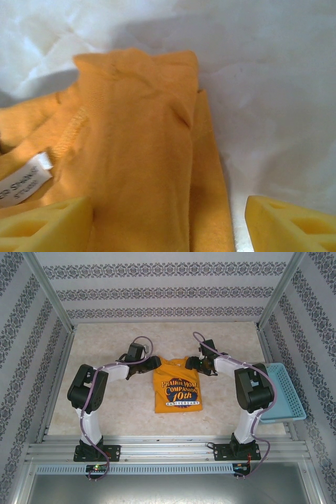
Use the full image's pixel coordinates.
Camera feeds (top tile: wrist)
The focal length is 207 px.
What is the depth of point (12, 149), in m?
0.12
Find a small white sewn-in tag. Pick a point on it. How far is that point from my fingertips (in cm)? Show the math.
Where the fingertips would meet: pixel (169, 206), depth ≈ 9.3 cm
Small white sewn-in tag: pixel (23, 185), depth ≈ 12.1 cm
Ahead = object depth - fingertip depth = 12.1 - 9.3 = 2.8 cm
Right of the fingertips ≈ -8.6 cm
Down from the fingertips ≈ -0.2 cm
Straight-line distance = √(ahead² + right² + down²) = √(2.8² + (-8.6)² + (-0.2)²) = 9.0 cm
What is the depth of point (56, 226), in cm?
6.5
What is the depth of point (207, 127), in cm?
10.5
